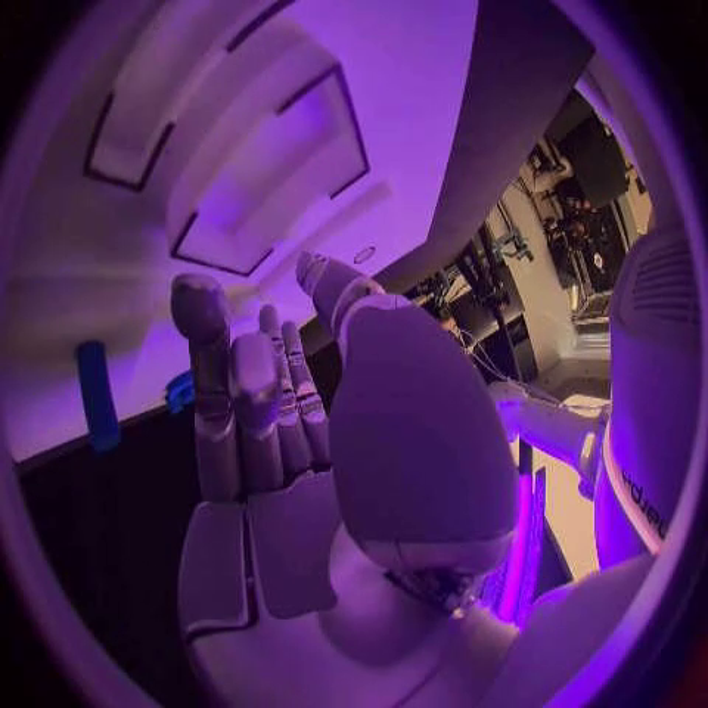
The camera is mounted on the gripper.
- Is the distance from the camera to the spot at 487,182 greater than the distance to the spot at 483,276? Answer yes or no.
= no
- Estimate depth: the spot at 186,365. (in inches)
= 6.4
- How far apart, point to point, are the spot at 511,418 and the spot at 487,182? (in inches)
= 16.5
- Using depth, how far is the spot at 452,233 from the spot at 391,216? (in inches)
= 8.4
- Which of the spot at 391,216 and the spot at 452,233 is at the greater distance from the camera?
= spot at 452,233
